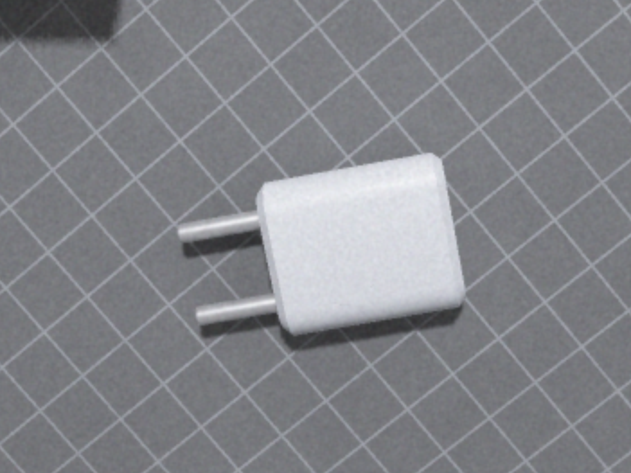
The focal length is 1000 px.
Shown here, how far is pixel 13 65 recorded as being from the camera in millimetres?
229

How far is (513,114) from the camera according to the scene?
0.219 m

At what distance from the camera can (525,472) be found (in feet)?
0.771

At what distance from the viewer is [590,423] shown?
23.1 centimetres

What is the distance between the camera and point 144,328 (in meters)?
0.238

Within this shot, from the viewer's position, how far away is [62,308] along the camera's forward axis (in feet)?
0.784

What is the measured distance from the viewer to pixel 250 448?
0.241m
